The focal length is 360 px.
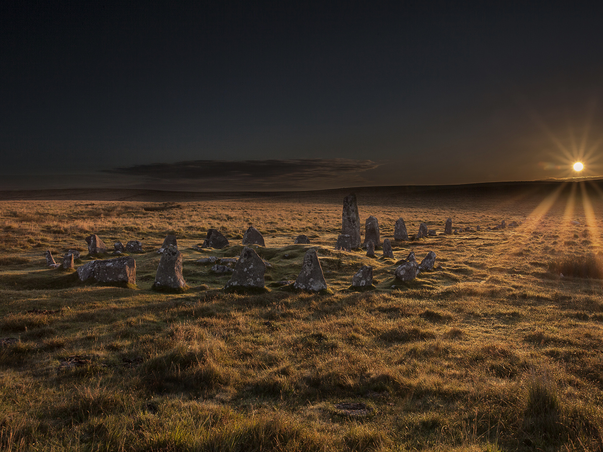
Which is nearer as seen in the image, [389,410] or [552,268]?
[389,410]

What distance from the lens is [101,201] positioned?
238 feet

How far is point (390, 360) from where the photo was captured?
6.93 m

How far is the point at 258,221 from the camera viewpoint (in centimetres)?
4141

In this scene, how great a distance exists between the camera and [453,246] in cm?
2311

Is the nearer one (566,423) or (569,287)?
(566,423)

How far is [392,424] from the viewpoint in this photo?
483 centimetres

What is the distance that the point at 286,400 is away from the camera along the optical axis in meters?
5.55

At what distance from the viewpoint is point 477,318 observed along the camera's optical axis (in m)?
9.65

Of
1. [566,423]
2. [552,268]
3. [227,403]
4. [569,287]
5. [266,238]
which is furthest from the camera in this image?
[266,238]

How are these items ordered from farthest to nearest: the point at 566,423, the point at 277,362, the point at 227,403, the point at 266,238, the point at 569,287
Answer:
the point at 266,238
the point at 569,287
the point at 277,362
the point at 227,403
the point at 566,423

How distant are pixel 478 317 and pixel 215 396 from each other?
7.45 m

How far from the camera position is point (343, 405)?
5404 mm

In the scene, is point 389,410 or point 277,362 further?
point 277,362

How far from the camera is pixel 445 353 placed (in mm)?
7152

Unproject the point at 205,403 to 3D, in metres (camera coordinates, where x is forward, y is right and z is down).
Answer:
(5.37, -1.38, 2.59)

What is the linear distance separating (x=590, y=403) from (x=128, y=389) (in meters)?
6.83

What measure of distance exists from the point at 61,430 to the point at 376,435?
150 inches

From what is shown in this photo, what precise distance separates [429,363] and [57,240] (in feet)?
82.4

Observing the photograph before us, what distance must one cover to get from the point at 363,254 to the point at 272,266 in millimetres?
5877

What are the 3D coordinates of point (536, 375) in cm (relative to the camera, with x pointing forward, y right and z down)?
(564, 387, 246)

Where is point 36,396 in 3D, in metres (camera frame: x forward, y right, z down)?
(5.54, -3.80, 2.47)

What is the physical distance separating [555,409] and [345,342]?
407 centimetres
